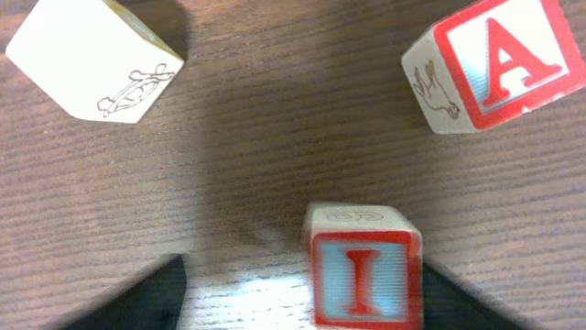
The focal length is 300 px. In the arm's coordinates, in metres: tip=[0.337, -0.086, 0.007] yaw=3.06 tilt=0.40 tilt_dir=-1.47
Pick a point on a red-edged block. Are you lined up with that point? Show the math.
Red-edged block: at (364, 239)
Where the gripper would land: (296, 251)
Gap right in the image ≈ 0.020 m
Gap up in the image ≈ 0.015 m
Image right, in the arm's axes = (cos(yaw), sin(yaw)) = (cos(3.06), sin(3.06)) = (-0.997, 0.082)
Image up, in the arm's axes = (-sin(yaw), cos(yaw)) = (-0.082, -0.997)
Move = gap right · image right + gap up · image up = 0.020 · (-0.997, 0.082) + 0.015 · (-0.082, -0.997) = (-0.021, -0.013) m
Target = tip + move = (0.337, -0.086) + (-0.021, -0.013) = (0.316, -0.099) m
Distance to move = √((-0.021)² + (-0.013)²) = 0.025 m
Lined up (within 0.02 m)? 0.025 ≥ 0.02, so no
